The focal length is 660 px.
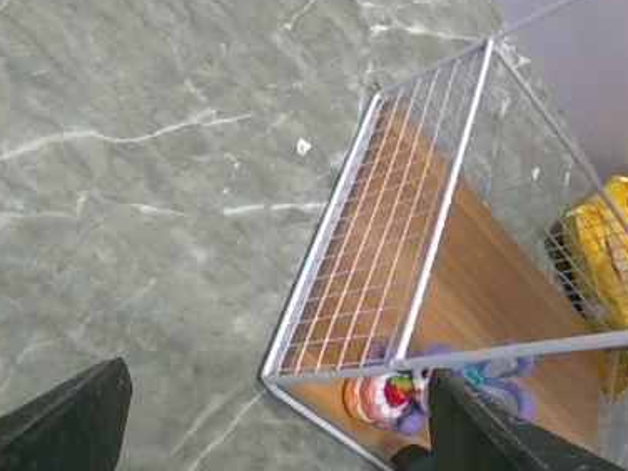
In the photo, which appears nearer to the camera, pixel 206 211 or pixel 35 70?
pixel 35 70

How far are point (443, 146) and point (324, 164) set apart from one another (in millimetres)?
119

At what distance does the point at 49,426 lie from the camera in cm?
10.2

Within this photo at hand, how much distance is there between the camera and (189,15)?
321mm

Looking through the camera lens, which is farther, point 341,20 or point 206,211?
point 341,20

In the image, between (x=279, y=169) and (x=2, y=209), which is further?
(x=279, y=169)

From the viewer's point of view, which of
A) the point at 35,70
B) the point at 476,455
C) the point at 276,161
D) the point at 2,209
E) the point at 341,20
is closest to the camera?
the point at 476,455

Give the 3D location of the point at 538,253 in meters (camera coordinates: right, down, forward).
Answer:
(0.172, 0.014, 0.506)

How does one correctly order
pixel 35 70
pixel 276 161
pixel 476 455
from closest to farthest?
pixel 476 455 < pixel 35 70 < pixel 276 161

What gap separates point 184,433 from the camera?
0.267 metres

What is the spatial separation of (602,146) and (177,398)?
0.490 metres

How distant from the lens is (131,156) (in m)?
0.281

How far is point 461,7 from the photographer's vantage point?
19.82 inches

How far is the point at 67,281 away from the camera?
0.249m

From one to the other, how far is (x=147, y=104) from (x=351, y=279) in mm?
129

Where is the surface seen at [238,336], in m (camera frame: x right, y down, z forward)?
(-0.035, 0.047, 0.297)

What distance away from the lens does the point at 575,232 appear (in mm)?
502

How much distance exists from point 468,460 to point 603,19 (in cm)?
51.1

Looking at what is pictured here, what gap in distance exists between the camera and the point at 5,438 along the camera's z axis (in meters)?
0.094

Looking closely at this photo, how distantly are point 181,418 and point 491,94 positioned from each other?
355 mm

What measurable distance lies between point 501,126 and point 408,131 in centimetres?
13.4

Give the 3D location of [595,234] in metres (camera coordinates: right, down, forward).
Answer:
(0.215, 0.000, 0.506)

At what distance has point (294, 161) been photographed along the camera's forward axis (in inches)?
13.69
